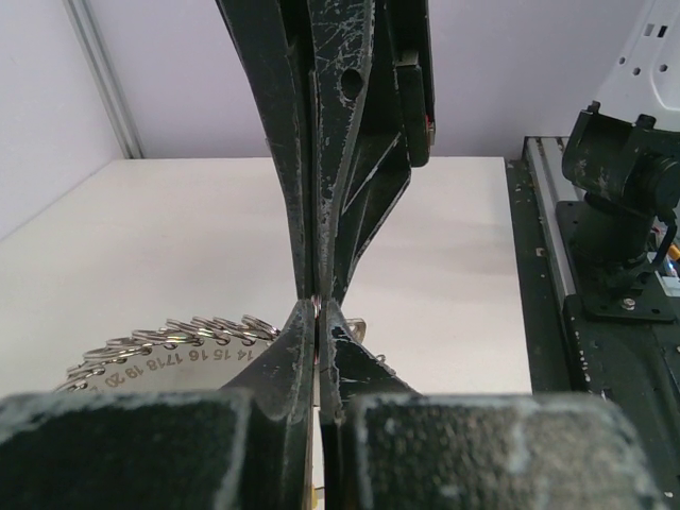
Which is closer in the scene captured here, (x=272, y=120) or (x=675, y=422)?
(x=272, y=120)

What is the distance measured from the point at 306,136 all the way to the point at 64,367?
402 mm

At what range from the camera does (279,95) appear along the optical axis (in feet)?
0.48

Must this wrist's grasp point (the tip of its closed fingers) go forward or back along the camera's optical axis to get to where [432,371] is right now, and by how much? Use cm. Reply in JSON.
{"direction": "forward", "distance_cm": 23.5}

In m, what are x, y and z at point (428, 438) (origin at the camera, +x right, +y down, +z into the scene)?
(0.006, 0.013, 0.032)

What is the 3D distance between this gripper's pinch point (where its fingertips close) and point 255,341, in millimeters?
23

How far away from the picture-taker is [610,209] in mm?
424

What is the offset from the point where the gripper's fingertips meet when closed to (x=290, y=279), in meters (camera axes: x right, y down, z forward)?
(-0.048, 0.009, 0.353)

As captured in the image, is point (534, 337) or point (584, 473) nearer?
point (584, 473)

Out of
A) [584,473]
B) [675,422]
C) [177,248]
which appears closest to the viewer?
[584,473]

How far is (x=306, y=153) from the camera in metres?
0.15

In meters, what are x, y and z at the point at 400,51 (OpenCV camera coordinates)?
(0.022, -0.076, 0.171)

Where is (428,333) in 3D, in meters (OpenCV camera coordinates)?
(0.080, 0.071, 0.419)

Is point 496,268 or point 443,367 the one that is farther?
point 496,268

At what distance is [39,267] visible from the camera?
56.9cm

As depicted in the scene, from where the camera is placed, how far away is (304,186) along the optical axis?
5.99 inches

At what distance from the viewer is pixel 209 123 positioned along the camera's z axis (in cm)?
83.9

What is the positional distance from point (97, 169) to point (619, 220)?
80.2 centimetres

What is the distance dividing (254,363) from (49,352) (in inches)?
17.79

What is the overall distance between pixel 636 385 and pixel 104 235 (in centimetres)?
62.7

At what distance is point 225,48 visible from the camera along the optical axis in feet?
2.46

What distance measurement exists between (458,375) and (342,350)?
0.30 meters

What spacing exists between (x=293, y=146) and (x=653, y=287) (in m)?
0.41

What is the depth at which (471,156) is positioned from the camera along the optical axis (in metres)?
0.77

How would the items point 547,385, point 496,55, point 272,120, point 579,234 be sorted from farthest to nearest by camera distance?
point 496,55, point 579,234, point 547,385, point 272,120

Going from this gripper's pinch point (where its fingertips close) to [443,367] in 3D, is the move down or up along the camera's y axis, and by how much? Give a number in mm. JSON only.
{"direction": "down", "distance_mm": 76}

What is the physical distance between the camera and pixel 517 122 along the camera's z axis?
0.73m
